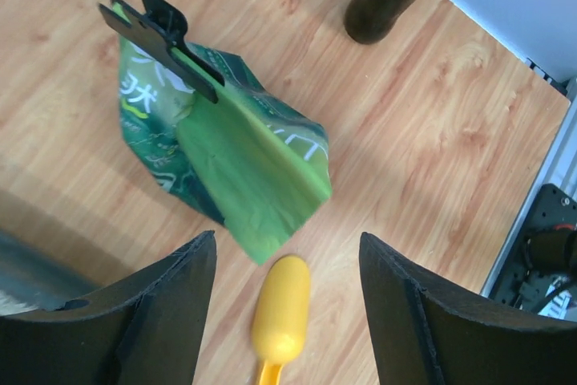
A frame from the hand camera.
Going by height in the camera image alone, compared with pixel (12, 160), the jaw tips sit lower.
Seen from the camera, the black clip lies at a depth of 20.7 cm.
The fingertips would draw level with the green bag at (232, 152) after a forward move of 10.6 cm.
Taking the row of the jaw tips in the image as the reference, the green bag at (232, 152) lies above it.
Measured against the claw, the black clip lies left.
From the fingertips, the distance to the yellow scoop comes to 24.7 cm.
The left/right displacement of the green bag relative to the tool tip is 4.1 cm left.
